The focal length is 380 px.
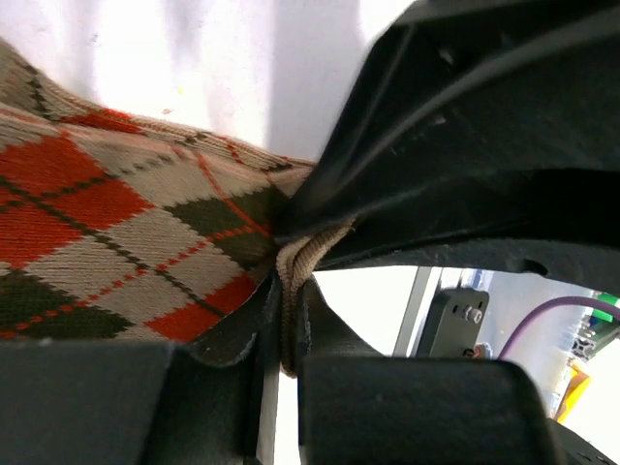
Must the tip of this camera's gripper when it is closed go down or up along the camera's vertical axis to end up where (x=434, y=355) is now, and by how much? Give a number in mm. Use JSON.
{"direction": "down", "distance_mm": 63}

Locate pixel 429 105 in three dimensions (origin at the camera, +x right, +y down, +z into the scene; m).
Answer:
(0.021, -0.023, 0.066)

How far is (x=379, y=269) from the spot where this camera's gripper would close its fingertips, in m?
0.07

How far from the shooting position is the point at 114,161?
102 mm

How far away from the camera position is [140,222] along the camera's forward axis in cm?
11.1

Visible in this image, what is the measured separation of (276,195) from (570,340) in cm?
62.7

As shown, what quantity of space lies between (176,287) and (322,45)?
103 mm

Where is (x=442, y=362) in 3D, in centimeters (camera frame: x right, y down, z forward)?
(1.2, 1.1, 3.3)

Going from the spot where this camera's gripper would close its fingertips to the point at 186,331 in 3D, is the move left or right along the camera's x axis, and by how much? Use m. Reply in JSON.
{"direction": "left", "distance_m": 0.037}

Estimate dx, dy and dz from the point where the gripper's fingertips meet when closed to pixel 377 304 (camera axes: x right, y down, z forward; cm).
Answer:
(4.5, 2.2, 6.5)

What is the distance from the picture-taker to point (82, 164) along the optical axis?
9.8 cm

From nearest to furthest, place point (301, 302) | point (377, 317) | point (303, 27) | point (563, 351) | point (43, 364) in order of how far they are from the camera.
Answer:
point (43, 364) < point (301, 302) < point (303, 27) < point (377, 317) < point (563, 351)

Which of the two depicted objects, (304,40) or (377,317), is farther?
(377,317)

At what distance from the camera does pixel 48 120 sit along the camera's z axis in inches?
3.64

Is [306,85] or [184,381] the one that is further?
[306,85]

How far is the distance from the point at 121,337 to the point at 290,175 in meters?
0.08

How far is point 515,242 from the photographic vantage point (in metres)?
0.08

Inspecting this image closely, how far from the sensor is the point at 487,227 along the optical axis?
0.09 metres

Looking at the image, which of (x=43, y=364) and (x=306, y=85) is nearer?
(x=43, y=364)

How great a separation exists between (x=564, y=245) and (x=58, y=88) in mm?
121

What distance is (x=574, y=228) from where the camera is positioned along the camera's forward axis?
0.07 m

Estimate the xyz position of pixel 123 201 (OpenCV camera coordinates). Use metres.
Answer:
(-0.052, -0.009, 0.107)

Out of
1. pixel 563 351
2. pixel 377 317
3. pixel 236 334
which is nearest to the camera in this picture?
pixel 236 334

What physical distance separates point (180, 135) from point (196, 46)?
0.088 ft

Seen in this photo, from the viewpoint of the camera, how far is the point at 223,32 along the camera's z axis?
0.12 metres

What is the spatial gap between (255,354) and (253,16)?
106mm

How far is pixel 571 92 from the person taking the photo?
0.05 m
